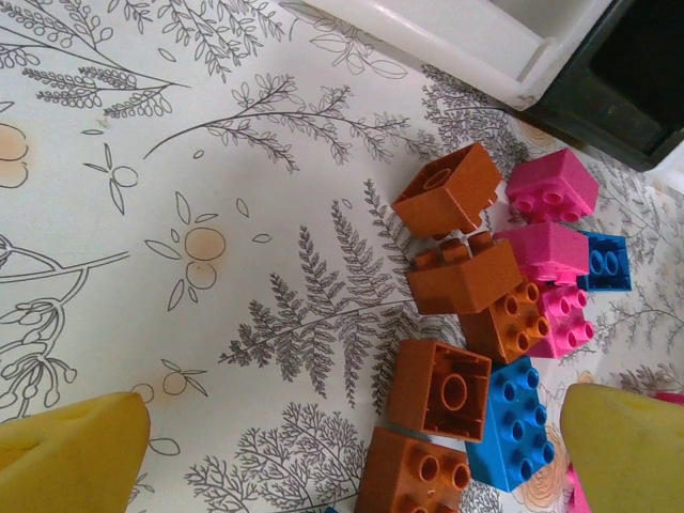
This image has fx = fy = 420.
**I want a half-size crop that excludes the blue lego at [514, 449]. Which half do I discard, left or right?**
right

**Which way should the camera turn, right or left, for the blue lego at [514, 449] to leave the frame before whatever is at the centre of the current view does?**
left

